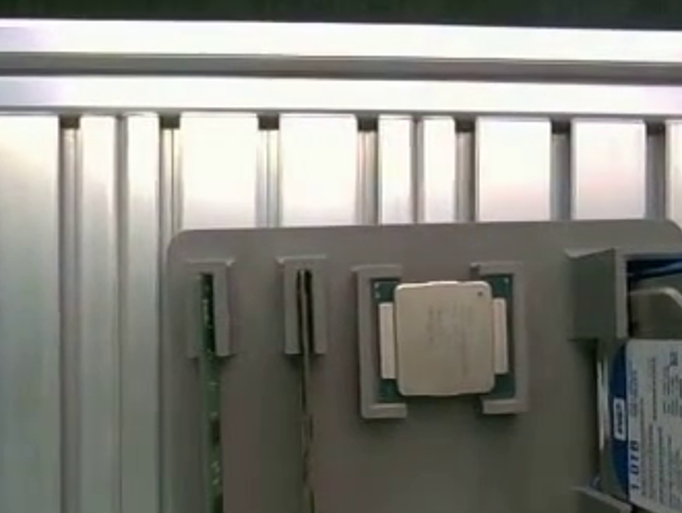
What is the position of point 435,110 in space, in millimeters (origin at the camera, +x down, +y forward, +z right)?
(-58, 343, 38)

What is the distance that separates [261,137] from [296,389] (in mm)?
104

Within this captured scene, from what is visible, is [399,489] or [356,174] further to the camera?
[356,174]

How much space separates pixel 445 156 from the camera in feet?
1.123

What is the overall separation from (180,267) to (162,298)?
1.6cm

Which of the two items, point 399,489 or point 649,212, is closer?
point 399,489

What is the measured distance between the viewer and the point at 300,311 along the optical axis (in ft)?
0.984

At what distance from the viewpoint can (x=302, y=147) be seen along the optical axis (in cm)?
33.6

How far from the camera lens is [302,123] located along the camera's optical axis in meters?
0.337

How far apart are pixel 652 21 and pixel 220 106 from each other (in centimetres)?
111.3

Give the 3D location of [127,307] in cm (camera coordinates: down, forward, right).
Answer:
(2.0, 32.3, -8.6)

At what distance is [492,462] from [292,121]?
0.521 feet

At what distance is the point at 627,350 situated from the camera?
0.979 feet

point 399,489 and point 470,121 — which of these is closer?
point 399,489

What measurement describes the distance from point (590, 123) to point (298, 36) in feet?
0.409

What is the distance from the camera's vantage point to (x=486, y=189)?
1.119 ft

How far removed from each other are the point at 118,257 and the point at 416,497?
153mm

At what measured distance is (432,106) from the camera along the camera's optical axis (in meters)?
0.343

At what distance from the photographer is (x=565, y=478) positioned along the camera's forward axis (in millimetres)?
325

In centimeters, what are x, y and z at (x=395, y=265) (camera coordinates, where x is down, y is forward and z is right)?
(0.4, 32.6, 2.1)

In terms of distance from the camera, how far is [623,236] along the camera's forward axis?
339 millimetres
